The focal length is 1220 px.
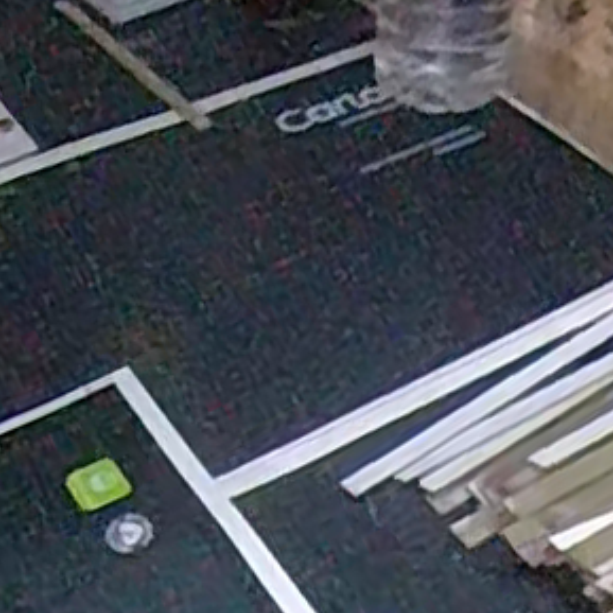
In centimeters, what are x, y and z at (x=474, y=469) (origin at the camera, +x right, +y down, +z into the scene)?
(7.5, 7.3, 55.9)

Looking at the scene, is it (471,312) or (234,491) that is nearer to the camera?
(234,491)

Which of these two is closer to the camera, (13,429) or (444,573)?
(444,573)

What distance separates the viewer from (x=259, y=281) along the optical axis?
0.752 metres

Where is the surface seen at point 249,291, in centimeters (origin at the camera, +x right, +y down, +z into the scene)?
(-3.5, -0.9, 75.0)

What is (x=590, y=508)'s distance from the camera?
49.9 centimetres

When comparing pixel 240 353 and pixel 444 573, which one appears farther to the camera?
pixel 240 353

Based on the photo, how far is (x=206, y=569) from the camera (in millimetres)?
521

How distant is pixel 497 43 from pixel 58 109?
0.319 metres

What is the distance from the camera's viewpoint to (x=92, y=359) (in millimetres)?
683

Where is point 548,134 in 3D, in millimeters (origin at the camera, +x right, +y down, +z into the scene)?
(150, -107, 758)

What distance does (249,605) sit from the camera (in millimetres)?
508

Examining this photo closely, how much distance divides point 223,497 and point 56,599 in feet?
0.272

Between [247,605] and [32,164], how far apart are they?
0.336 m

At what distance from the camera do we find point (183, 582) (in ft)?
1.707

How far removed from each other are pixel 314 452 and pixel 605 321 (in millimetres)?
170

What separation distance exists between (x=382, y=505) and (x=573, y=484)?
86mm

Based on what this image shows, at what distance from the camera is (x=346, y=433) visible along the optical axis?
0.574m

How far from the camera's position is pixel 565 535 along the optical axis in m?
0.490

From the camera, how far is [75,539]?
1.768 feet

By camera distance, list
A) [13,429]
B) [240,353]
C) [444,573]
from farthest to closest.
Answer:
[240,353] → [13,429] → [444,573]

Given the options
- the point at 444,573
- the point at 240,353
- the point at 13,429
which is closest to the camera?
the point at 444,573

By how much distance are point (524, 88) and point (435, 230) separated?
0.139 meters
